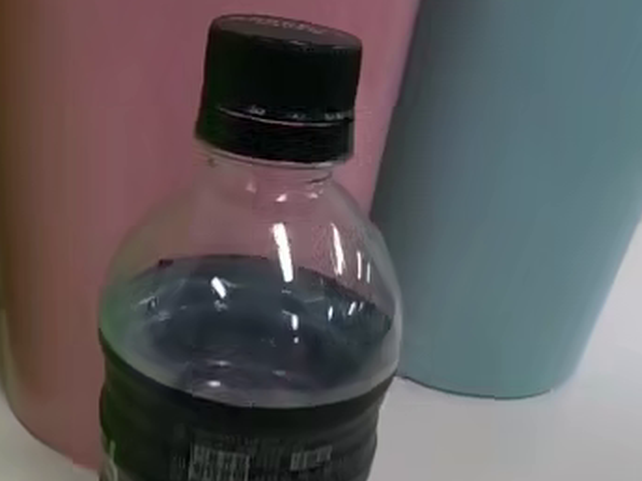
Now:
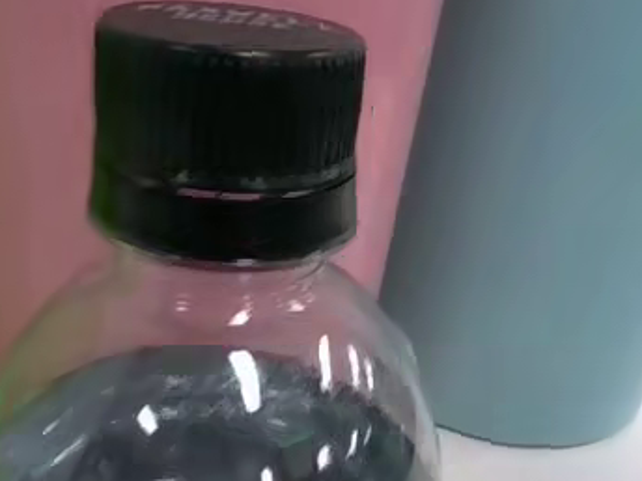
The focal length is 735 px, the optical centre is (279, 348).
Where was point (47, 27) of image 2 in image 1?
[127, 31]
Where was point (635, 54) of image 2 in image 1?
[559, 72]
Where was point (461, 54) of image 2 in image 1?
[425, 68]
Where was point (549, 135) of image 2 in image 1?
[493, 133]
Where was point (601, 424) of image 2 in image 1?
[538, 380]
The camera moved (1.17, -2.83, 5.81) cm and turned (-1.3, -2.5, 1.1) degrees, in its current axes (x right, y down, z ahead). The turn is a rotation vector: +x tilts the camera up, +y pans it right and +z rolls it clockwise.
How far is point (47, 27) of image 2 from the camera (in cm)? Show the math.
In image 1: (127, 31)
Lens distortion: small
With the camera's turn undone = (127, 31) rotated by (1.3, 2.5, -1.1) degrees = (153, 16)
Parallax in x = 153 - 47 = 106 px
Pixels from centre = 153 - 279 = -126 px
Depth = (focal length * move right - pixels from centre * move ahead) / parallax = (735 * 1.17 - (-126) * 5.81) / 106 = (859.95 - (-732.06)) / 106 = 1592.01 / 106 = 15.0 cm
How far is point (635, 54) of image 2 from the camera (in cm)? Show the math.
In image 1: (559, 72)
Lens distortion: small
With the camera's turn undone = (559, 72) rotated by (1.3, 2.5, -1.1) degrees = (593, 42)
Parallax in x = 593 - 635 = -42 px
Pixels from centre = 593 - 279 = 314 px
Depth = (focal length * move right - pixels from centre * move ahead) / parallax = (735 * 1.17 - 314 * 5.81) / (-42) = (859.95 - 1824.34) / (-42) = -964.39 / (-42) = 23.0 cm
